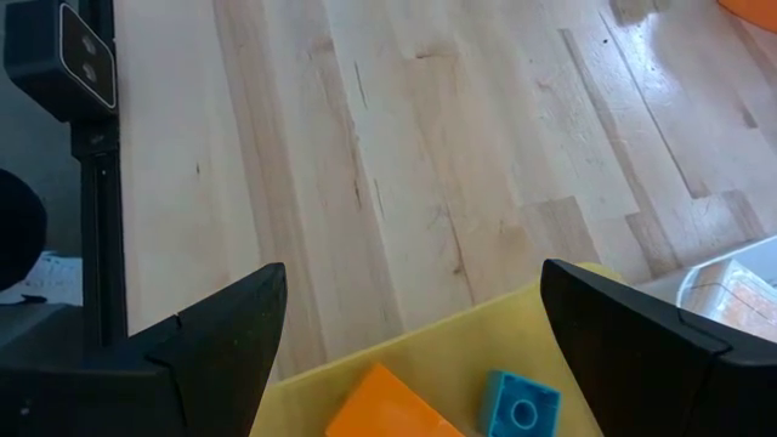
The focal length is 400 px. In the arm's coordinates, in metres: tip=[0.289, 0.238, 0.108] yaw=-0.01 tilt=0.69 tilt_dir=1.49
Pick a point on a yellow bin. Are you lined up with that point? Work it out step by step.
Yellow bin: at (401, 363)
Going straight down, the gripper lands at: (394, 319)
Offset right in the image ≈ 0.003 m
Offset up in the image ≈ -0.023 m
Image right, in the arm's axes = (cos(yaw), sin(yaw)) = (cos(-0.01), sin(-0.01)) = (1.000, -0.010)
Image up, in the arm's axes = (-sin(yaw), cos(yaw)) = (0.010, 1.000)
Move = offset right · image right + offset up · image up = 0.003 · (1.000, -0.010) + (-0.023) · (0.010, 1.000) = (0.003, -0.023) m
Goal = tip + move = (0.289, 0.238) + (0.003, -0.023) = (0.292, 0.215) m
Distance to move = √(0.003² + (-0.023)²) = 0.023 m
Lined up (within 0.02 m)? 0.023 ≥ 0.02, so no
